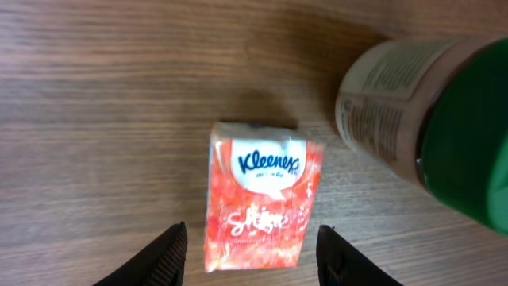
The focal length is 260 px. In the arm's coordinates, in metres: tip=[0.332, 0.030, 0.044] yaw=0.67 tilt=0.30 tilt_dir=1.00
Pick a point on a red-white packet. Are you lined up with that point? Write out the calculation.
Red-white packet: pixel (265, 159)
Spot straight below the gripper: (237, 204)
Gap right in the picture ≈ 0.013 m
Gap up in the picture ≈ 0.021 m
Picture right, in the arm's axes = (cos(yaw), sin(yaw)) = (cos(0.67), sin(0.67)) = (0.784, 0.621)
Picture up, in the arm's axes = (-sin(yaw), cos(yaw)) = (-0.621, 0.784)
Move = gap right * picture right + gap up * picture up = 0.013 * (0.784, 0.621) + 0.021 * (-0.621, 0.784) = (-0.003, 0.025) m
Target = tip + move = (0.332, 0.030) + (-0.003, 0.025) = (0.329, 0.055) m
Length of the move = sqrt((-0.003)^2 + 0.025^2) = 0.025 m
Lined up (within 0.02 m)? 0.025 >= 0.02, so no
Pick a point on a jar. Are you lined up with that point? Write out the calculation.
Jar: pixel (422, 106)
Spot straight below the gripper: (237, 204)
Gap right in the picture ≈ 0.059 m
Gap up in the picture ≈ 0.047 m
Picture right, in the arm's axes = (cos(yaw), sin(yaw)) = (cos(0.67), sin(0.67)) = (0.784, 0.621)
Picture up, in the arm's axes = (-sin(yaw), cos(yaw)) = (-0.621, 0.784)
Move = gap right * picture right + gap up * picture up = 0.059 * (0.784, 0.621) + 0.047 * (-0.621, 0.784) = (0.017, 0.073) m
Target = tip + move = (0.332, 0.030) + (0.017, 0.073) = (0.349, 0.103) m
Length of the move = sqrt(0.017^2 + 0.073^2) = 0.075 m
Lined up (within 0.02 m)? 0.075 >= 0.02, so no
